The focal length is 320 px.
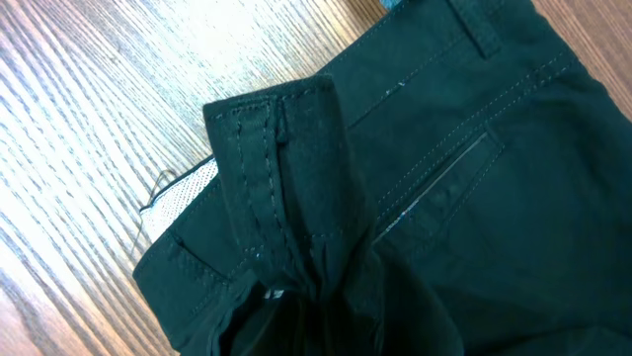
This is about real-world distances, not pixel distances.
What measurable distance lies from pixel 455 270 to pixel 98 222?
0.215m

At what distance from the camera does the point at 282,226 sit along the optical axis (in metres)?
0.089

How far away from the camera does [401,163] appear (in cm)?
18.8

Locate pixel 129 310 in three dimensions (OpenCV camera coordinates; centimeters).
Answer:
(-10.8, 7.6, 18.5)

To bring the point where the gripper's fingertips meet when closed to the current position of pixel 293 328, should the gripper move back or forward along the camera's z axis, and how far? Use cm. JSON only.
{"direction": "back", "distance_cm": 3.1}

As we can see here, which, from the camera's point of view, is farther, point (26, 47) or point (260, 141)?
point (26, 47)

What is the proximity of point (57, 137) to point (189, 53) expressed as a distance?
0.086m

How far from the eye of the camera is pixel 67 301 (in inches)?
7.12

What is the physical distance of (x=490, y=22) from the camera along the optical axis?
18.0cm

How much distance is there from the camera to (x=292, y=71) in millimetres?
186

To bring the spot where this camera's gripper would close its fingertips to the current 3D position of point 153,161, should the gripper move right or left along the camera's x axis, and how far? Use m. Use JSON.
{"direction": "left", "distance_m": 0.091}

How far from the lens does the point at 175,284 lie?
7.05 inches

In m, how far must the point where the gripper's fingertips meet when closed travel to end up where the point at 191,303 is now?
0.112

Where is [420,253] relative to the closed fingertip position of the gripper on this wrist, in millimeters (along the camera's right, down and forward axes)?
(65, 12, 102)

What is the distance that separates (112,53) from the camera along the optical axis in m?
0.174

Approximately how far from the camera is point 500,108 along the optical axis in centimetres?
18.7

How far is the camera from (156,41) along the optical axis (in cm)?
17.6

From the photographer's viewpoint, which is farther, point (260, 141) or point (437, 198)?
point (437, 198)

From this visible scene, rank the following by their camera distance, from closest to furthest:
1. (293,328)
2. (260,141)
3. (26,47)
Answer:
(293,328), (260,141), (26,47)

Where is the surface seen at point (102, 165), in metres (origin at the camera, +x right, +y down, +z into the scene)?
(-0.120, -0.007, 0.178)

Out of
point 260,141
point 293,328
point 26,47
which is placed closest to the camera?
point 293,328

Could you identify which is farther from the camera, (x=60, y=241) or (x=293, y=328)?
(x=60, y=241)

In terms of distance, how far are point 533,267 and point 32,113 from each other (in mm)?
311

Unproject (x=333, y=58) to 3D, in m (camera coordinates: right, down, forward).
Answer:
(0.010, -0.070, 0.187)

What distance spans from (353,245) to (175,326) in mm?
138

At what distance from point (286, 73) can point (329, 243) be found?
4.90 inches

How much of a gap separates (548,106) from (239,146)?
19.1cm
